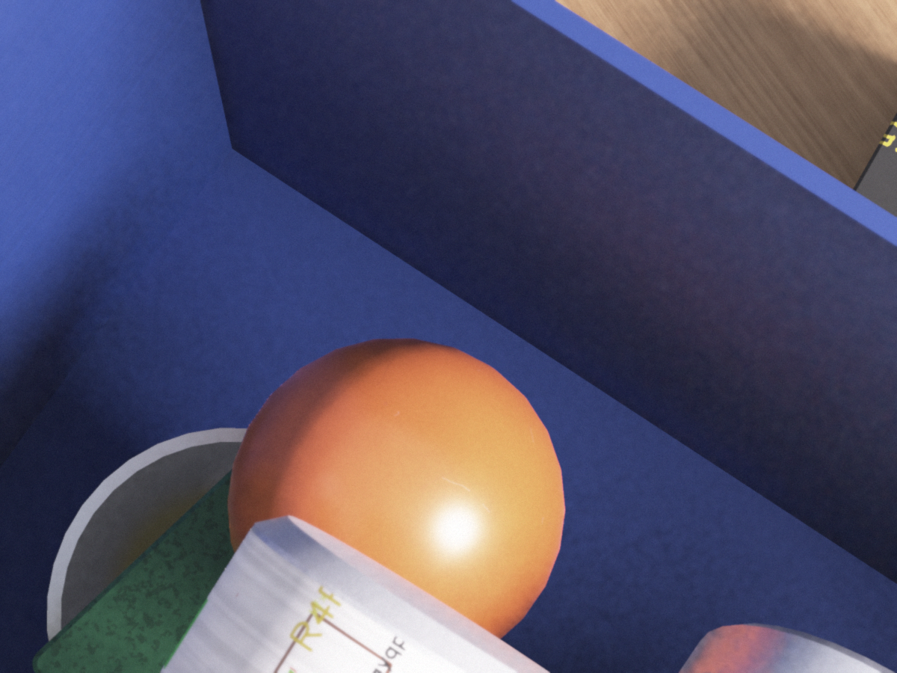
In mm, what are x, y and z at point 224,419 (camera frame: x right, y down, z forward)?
(-53, 20, 715)

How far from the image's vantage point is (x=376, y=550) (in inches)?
22.19

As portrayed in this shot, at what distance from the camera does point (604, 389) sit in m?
0.715

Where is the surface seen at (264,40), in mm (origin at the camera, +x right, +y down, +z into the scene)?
(-38, -62, 627)

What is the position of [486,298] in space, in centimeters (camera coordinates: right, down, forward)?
(0.9, -0.9, 70.6)

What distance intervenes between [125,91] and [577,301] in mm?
111

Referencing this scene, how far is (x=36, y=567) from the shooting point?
0.706 m

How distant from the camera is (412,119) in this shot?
2.006ft

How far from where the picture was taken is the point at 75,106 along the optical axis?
23.49 inches

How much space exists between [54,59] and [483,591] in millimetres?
130

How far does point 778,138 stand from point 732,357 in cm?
12.8

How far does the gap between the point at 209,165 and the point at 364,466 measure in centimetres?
17.5

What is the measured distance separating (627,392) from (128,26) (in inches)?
6.58

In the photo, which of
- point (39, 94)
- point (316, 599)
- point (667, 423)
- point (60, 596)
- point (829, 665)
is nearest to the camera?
point (316, 599)

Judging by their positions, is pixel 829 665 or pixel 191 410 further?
pixel 191 410

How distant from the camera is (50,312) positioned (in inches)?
26.40

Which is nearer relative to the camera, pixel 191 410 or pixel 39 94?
pixel 39 94

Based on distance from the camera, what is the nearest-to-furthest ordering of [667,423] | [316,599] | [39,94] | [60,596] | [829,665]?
[316,599]
[829,665]
[39,94]
[60,596]
[667,423]

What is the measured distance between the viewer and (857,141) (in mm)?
735

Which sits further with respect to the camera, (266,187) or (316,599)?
(266,187)

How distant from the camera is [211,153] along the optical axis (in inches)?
28.20

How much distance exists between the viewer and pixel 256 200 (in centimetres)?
72.8

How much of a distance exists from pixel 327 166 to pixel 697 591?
132mm
